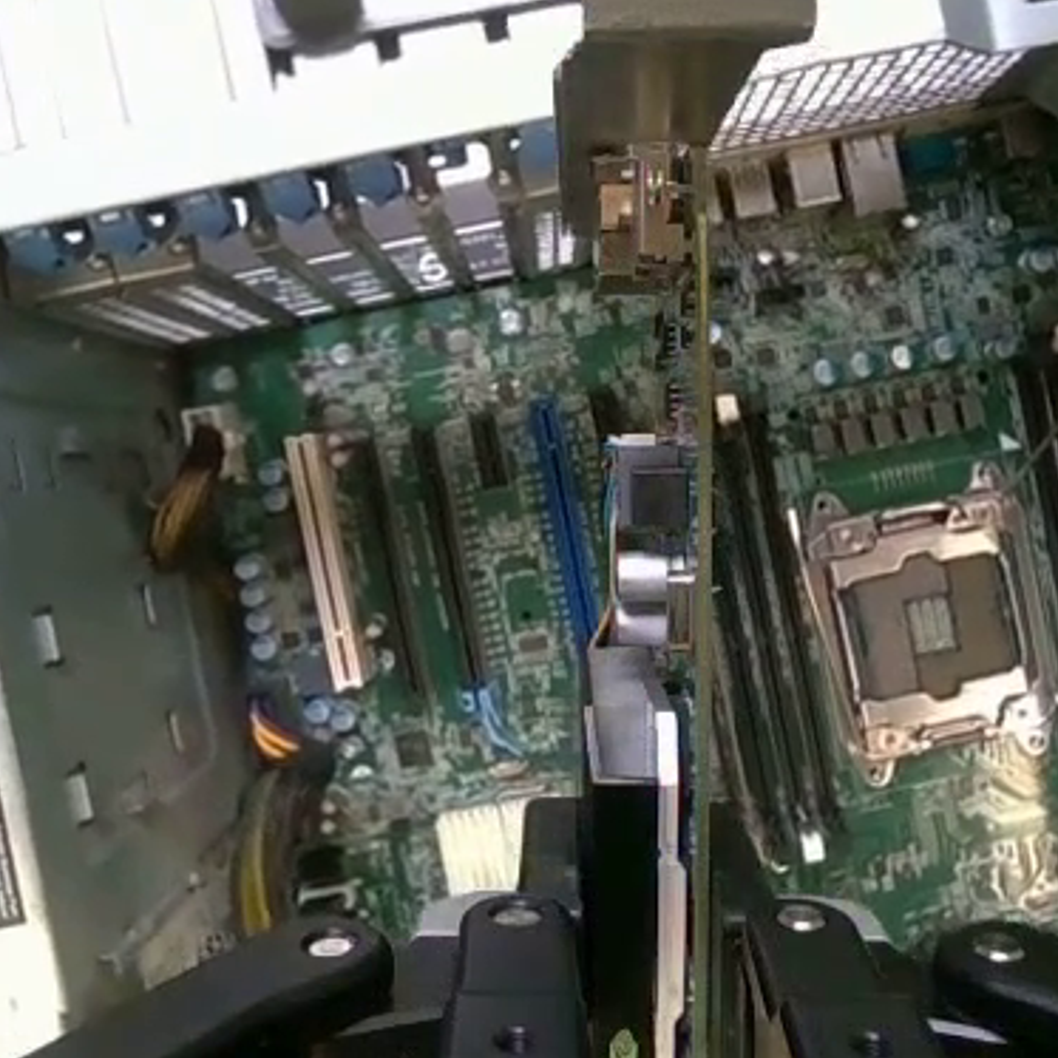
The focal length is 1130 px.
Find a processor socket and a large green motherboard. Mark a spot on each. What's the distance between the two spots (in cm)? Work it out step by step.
Processor socket: pixel (928, 619), depth ≈ 38.0 cm
Large green motherboard: pixel (877, 336), depth ≈ 37.9 cm
Offset in the image plane ≈ 9.8 cm
Depth offset = 38.0 - 37.9 = 0.1 cm
Total distance = √(offset in the image plane² + depth offset²) = √(9.8² + 0.1²) = 9.8 cm
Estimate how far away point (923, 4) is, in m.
0.230
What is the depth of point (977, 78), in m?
0.322
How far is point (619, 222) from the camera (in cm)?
15.5
